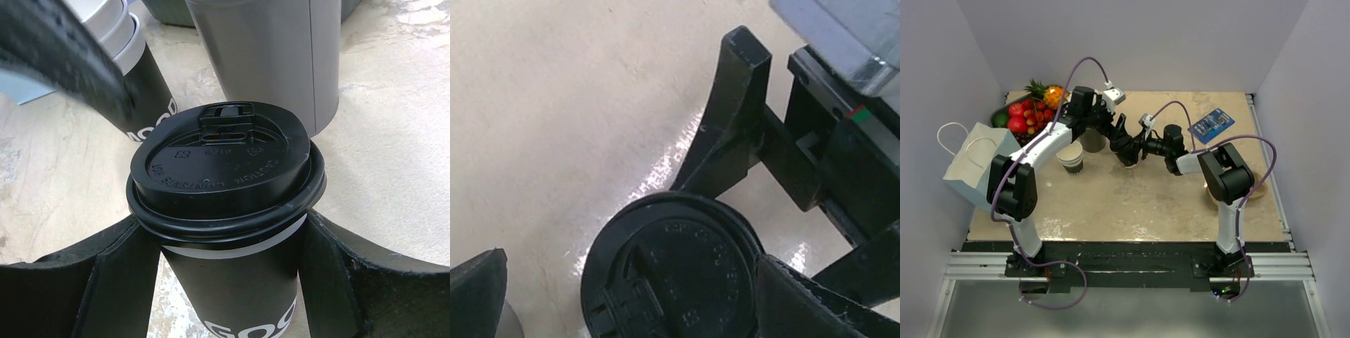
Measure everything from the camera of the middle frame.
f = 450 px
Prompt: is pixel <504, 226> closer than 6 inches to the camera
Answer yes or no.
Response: No

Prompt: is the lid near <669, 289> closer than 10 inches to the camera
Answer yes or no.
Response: Yes

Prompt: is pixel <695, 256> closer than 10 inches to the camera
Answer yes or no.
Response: Yes

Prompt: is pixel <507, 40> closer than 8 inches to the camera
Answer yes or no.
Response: No

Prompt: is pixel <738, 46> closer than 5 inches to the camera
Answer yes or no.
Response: No

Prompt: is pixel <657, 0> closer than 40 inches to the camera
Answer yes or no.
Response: Yes

